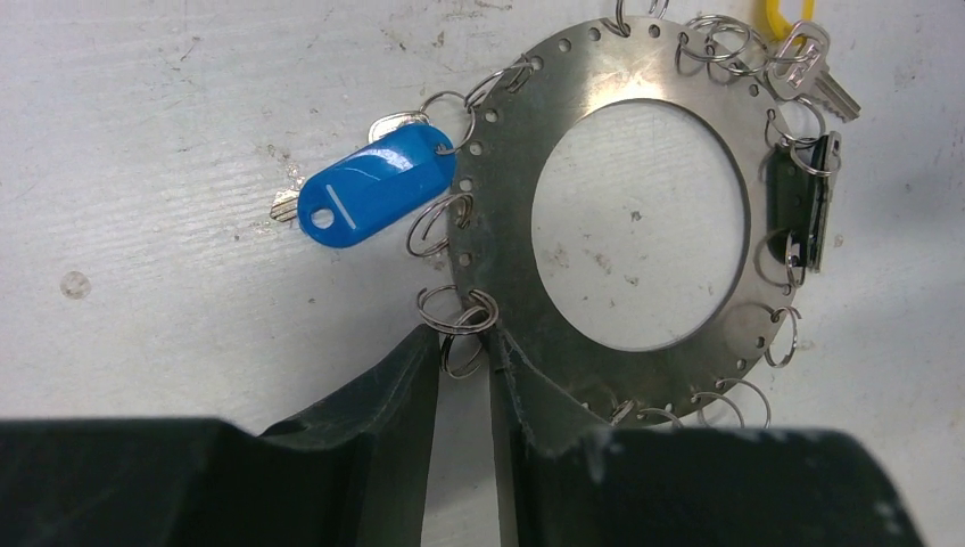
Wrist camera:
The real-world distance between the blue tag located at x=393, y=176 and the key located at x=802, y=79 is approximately 15.8 cm.
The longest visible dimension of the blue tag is 5.0 cm.
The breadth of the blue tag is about 2.2 cm.
